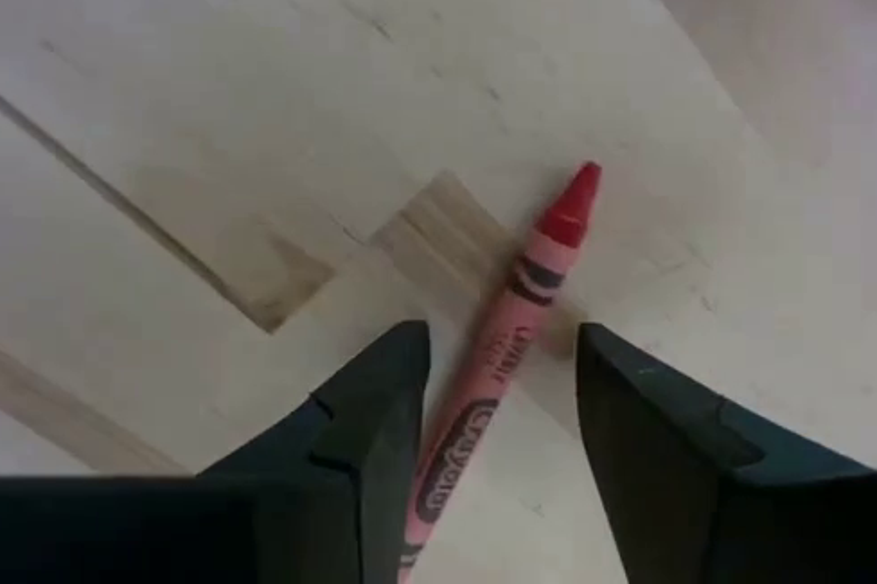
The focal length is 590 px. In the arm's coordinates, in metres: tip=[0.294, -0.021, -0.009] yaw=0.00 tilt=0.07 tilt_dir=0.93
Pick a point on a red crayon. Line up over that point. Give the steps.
Red crayon: pixel (507, 333)
Going straight down, the gripper lands at: (508, 356)
Gap right in the image ≈ -0.001 m
Gap up in the image ≈ 0.006 m
Image right, in the arm's axes = (cos(yaw), sin(yaw)) = (cos(0.00), sin(0.00)) = (1.000, 0.000)
Image up, in the arm's axes = (-sin(yaw), cos(yaw)) = (0.000, 1.000)
Move = gap right × image right + gap up × image up = -0.001 × (1.000, 0.000) + 0.006 × (0.000, 1.000) = (-0.001, 0.006) m
Target = tip + move = (0.294, -0.021) + (-0.001, 0.006) = (0.293, -0.015) m
Distance to move = √((-0.001)² + 0.006²) = 0.006 m
Lined up before the move (within 0.02 m)? 0.006 < 0.02, so yes
